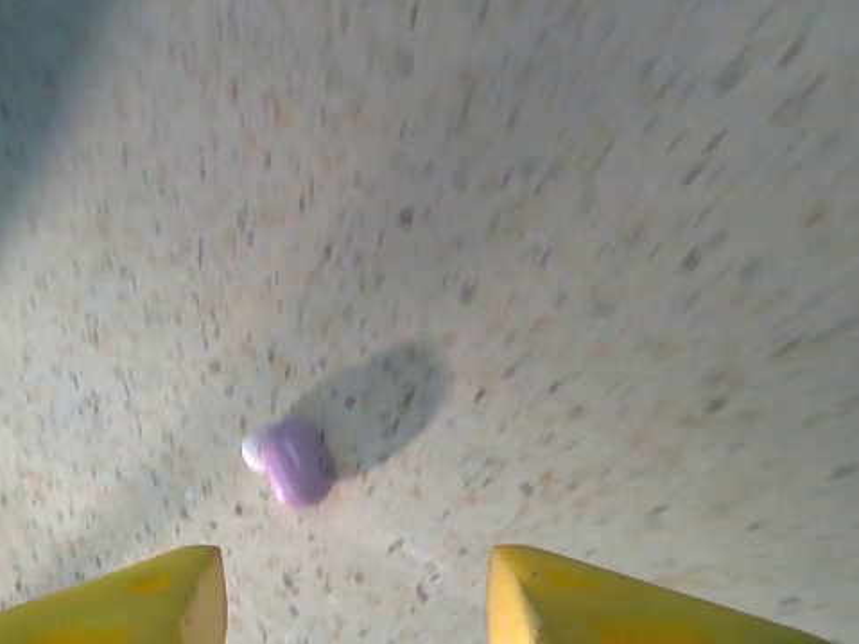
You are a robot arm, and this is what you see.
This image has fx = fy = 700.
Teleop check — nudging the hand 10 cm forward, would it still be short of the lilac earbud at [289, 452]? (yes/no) No.
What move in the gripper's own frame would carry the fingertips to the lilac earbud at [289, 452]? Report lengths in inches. 0.6 to the left; 1.2 down; 2.7 forward
